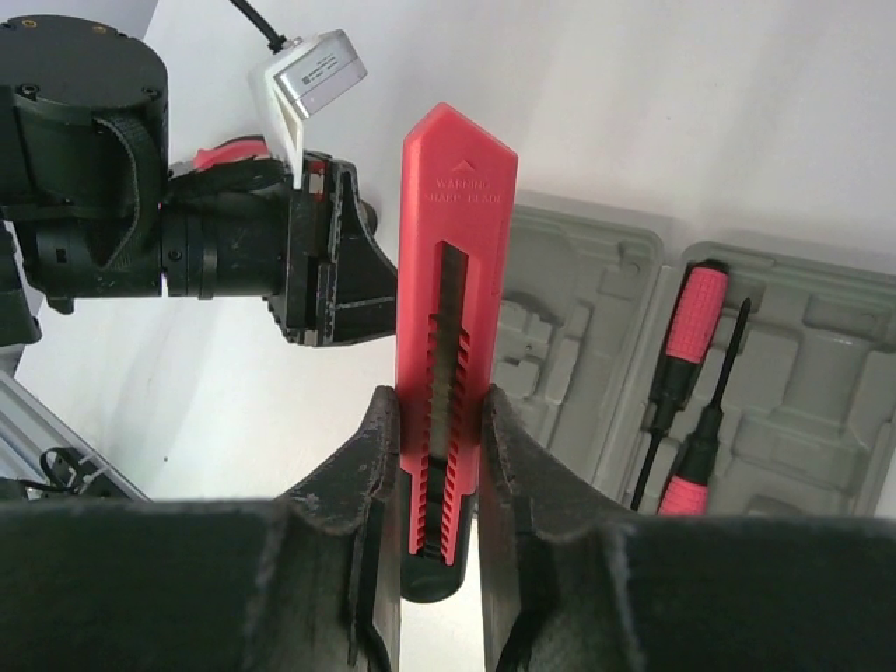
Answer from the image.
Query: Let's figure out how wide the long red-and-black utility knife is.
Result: About 22 millimetres.
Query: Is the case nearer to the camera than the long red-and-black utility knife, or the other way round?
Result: The long red-and-black utility knife.
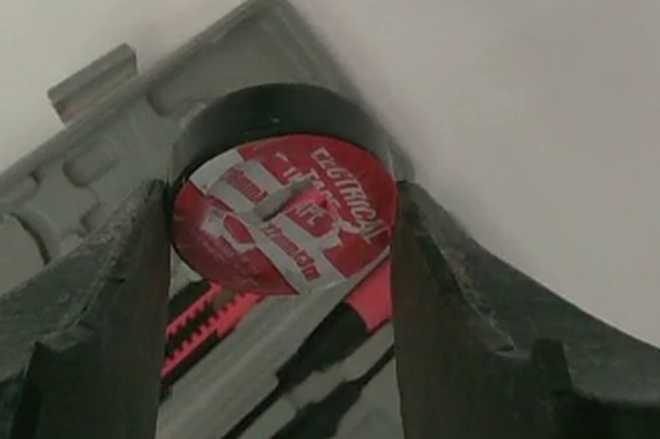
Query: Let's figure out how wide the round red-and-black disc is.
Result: About 38 millimetres.
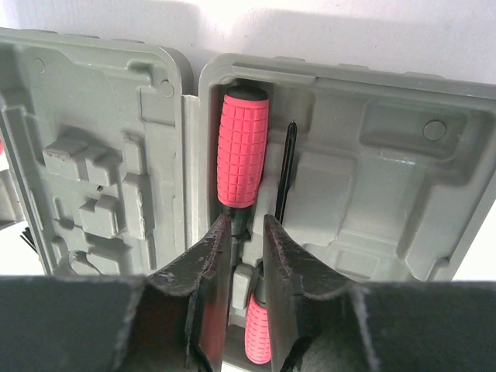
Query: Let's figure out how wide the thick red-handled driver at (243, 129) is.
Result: About 21 millimetres.
